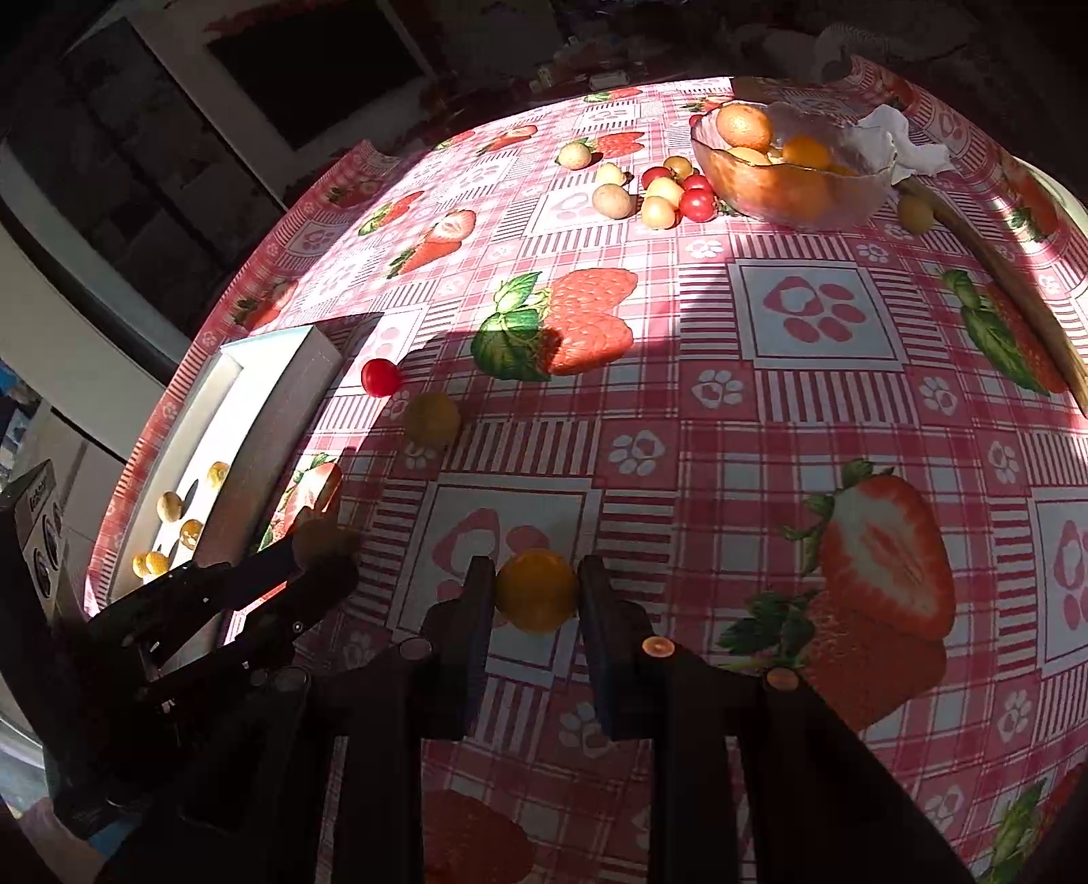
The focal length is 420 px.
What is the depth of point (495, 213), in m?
0.284
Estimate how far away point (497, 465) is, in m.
0.164
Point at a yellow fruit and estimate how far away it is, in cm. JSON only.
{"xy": [536, 590], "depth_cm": 10.9}
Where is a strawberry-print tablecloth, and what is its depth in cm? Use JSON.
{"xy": [803, 422], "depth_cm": 12.3}
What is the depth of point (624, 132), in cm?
29.7
